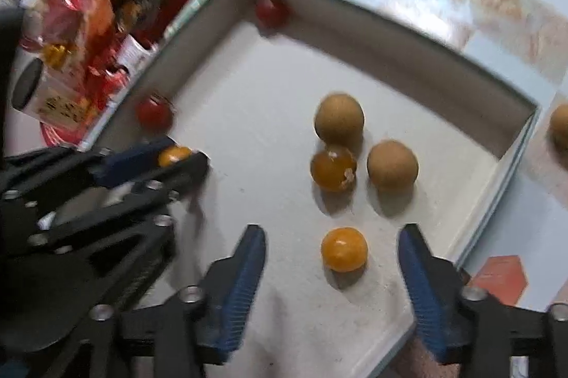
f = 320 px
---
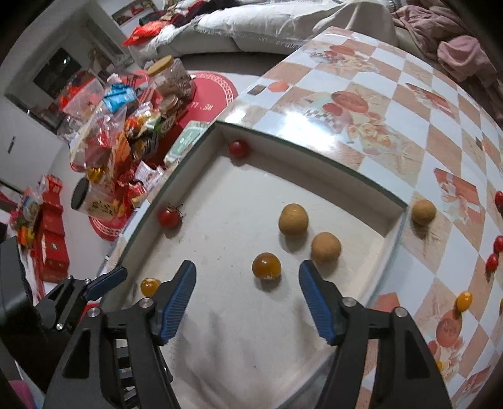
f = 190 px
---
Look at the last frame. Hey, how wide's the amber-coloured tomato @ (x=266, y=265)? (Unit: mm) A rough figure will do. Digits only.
23

